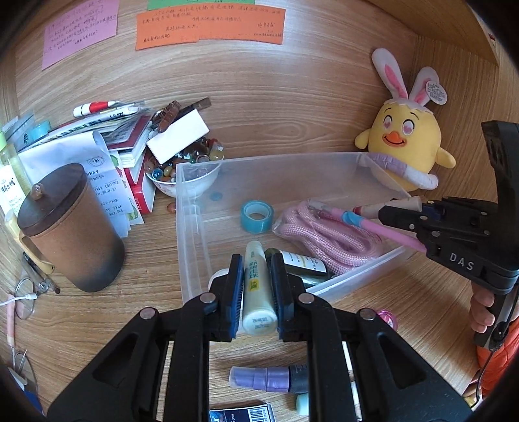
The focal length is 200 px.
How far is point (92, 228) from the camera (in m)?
0.13
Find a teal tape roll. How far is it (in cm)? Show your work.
Position in the image: (251, 224)
Edge pixels: (257, 200), (257, 233)
Apparent size = 233 - 200 = 33 px
Physical size ≈ 4.0 cm
Depth = focal length × physical size / apparent size = 200 × 4.0 / 33 = 24.2 cm
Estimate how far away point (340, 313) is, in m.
0.07
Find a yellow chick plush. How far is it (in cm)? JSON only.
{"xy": [402, 141], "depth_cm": 25.6}
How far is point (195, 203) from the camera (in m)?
0.23
